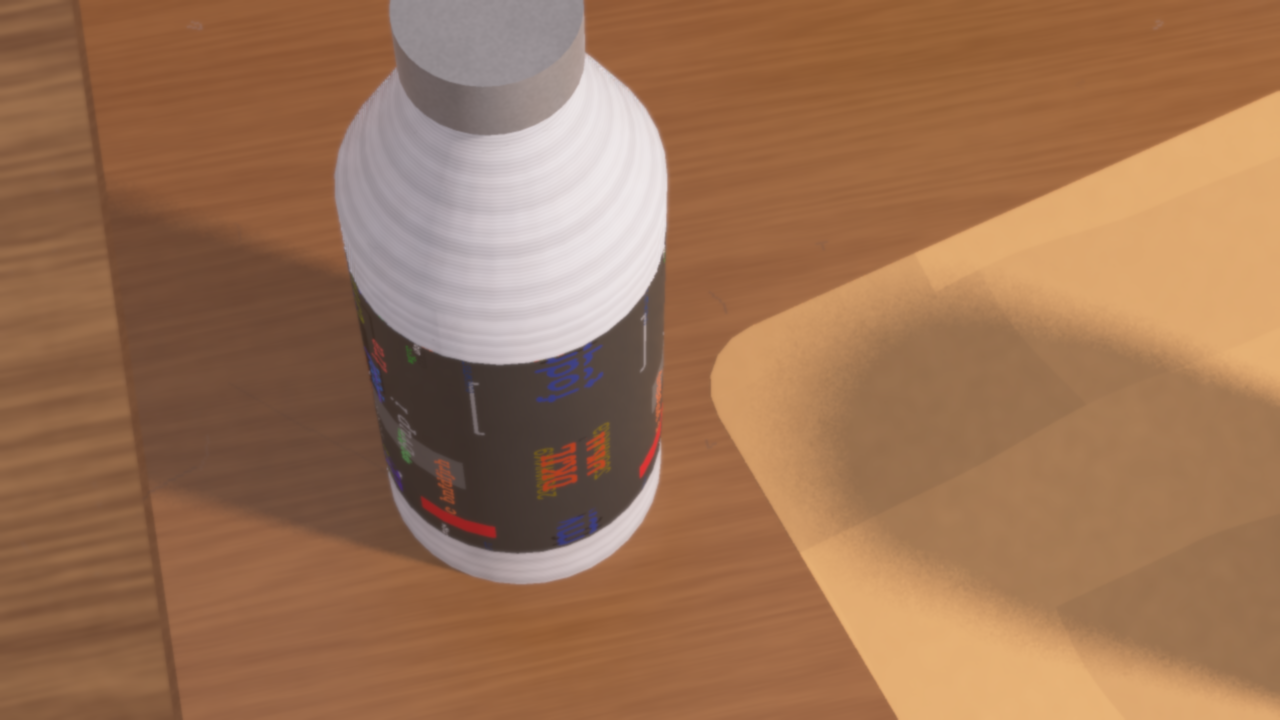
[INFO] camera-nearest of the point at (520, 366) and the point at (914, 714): The point at (520, 366).
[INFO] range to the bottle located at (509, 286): 40 cm.
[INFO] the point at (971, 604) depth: 50 cm.
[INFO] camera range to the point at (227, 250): 54 cm.
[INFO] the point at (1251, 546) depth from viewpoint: 51 cm.
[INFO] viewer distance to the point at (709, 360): 53 cm.
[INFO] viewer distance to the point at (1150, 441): 52 cm.
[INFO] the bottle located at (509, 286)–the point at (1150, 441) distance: 17 cm.
